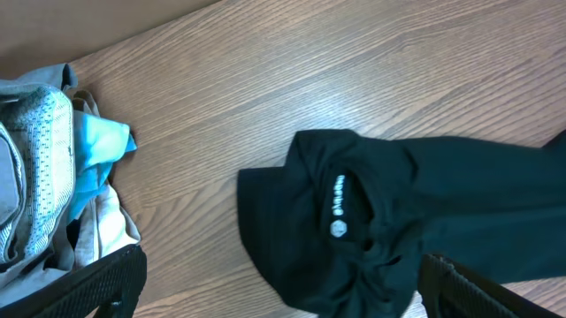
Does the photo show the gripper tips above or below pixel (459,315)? above
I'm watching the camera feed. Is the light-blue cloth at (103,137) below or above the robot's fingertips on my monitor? above
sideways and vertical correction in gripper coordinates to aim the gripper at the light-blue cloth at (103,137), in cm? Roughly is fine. left: 23; down: 6
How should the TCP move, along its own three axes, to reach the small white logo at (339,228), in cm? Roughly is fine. right: 7; down: 16; forward: 21
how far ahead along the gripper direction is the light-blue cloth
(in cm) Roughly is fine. 27
